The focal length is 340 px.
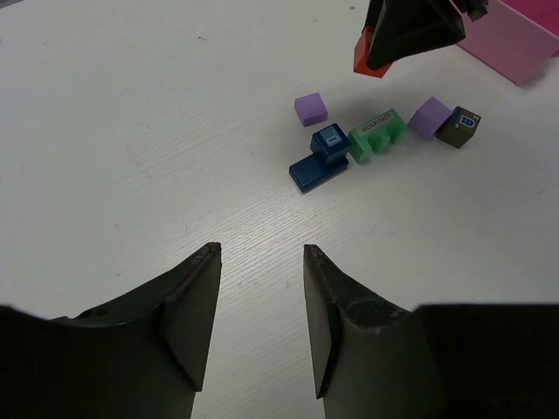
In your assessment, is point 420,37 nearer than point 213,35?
Yes

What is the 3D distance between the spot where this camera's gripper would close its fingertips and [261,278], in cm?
20.5

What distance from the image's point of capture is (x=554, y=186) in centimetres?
38.3

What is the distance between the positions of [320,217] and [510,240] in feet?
0.671

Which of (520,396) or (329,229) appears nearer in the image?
(520,396)

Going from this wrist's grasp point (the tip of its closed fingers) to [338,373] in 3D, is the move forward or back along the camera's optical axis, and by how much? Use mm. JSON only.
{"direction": "back", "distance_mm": 73}

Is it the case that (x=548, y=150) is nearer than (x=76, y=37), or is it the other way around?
(x=548, y=150)

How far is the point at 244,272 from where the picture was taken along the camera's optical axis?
0.349m

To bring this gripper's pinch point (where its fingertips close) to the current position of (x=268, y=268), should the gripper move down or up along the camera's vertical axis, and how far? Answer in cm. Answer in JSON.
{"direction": "down", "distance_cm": 4.0}

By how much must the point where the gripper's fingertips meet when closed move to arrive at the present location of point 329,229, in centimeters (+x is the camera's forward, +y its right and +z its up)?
(21.5, 6.6, -0.1)

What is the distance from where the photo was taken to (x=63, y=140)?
392mm

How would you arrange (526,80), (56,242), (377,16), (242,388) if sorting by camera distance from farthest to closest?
(526,80), (56,242), (242,388), (377,16)

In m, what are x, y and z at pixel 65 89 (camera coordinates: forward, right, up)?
(0.413, -0.253, 0.150)

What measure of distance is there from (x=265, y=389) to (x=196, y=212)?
0.188 m

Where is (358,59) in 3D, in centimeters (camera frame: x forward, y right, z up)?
(30.8, 7.7, 13.8)

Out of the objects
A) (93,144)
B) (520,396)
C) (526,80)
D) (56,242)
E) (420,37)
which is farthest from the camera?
(526,80)

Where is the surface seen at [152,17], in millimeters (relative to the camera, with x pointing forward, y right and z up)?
(449, -159, 259)

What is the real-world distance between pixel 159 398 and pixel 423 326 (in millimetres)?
66

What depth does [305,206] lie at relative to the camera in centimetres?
37.2

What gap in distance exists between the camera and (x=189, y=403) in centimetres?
10.6

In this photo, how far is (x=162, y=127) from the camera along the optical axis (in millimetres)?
398

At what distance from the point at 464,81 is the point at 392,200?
0.627ft

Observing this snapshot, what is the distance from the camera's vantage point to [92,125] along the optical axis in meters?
0.398

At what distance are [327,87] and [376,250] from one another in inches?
8.12

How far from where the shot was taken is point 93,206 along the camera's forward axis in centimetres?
36.8

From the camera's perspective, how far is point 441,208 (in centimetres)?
37.3

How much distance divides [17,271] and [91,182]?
115 millimetres
